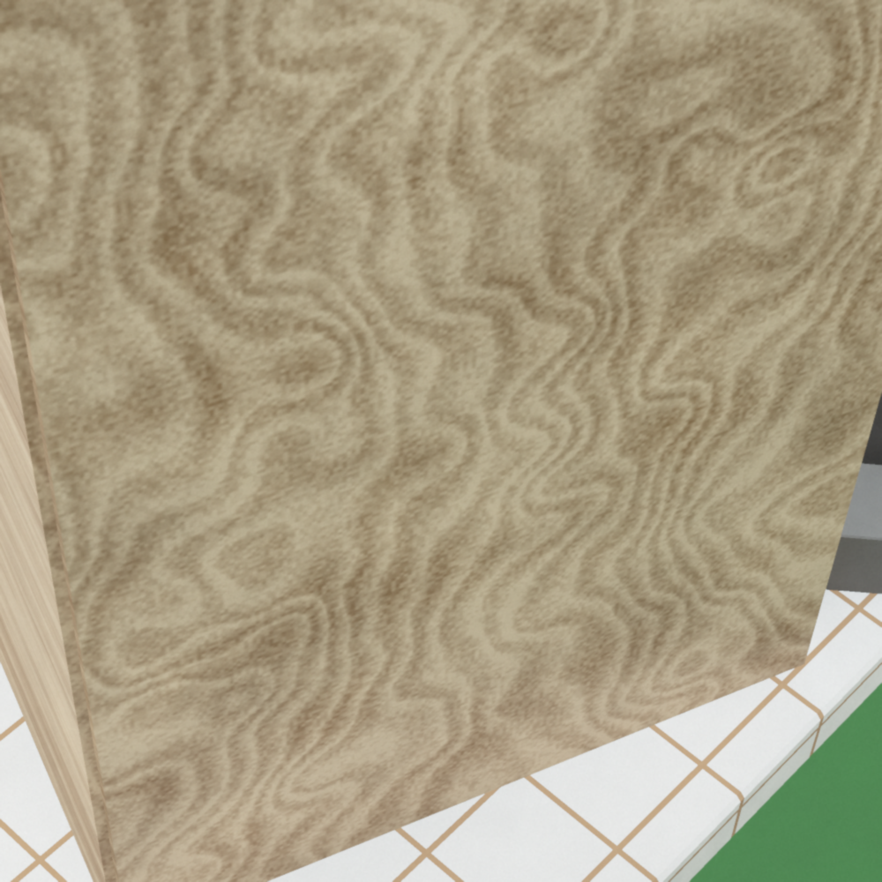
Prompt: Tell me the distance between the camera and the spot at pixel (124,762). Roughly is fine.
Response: The spot at pixel (124,762) sits about 681 mm away.

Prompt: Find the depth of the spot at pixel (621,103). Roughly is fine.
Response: It's about 558 mm away.

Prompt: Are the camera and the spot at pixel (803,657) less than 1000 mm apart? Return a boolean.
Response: True

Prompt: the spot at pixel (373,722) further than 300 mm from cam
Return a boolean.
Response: True

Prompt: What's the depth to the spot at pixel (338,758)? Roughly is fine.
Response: Its depth is about 737 mm.

